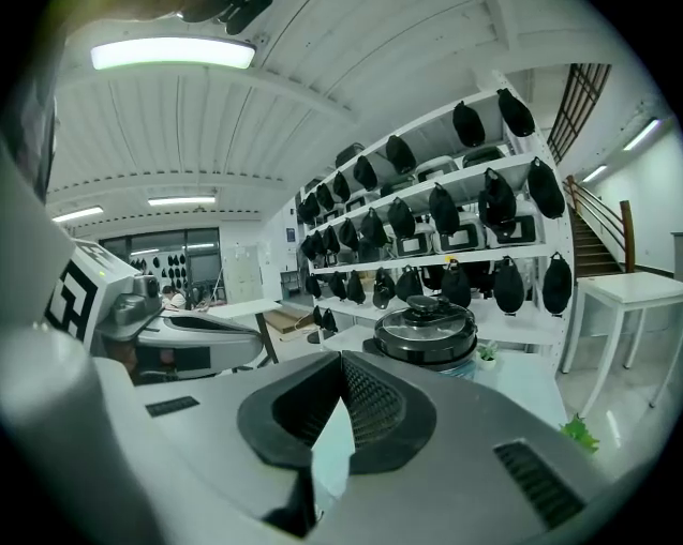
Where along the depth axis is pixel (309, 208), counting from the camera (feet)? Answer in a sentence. The range from the camera to pixel (309, 208) is 5.0 feet.
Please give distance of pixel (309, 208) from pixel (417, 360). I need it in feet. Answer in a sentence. Pixel (417, 360) lies at a distance from pixel (309, 208) of about 5.2 feet.
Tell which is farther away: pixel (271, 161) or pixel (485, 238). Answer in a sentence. Seen from the camera, of pixel (271, 161) and pixel (485, 238) the further one is pixel (271, 161).
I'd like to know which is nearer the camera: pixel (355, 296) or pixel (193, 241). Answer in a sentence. For pixel (355, 296) versus pixel (193, 241), closer to the camera is pixel (355, 296).
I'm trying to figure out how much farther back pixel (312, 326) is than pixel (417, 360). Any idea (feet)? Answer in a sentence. From the viewpoint, pixel (312, 326) is farther than pixel (417, 360) by approximately 8.3 feet.
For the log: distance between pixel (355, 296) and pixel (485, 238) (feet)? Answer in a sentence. Pixel (355, 296) and pixel (485, 238) are 3.1 feet apart.
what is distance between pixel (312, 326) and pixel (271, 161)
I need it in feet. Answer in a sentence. From pixel (312, 326) to pixel (271, 161) it is 9.6 feet.
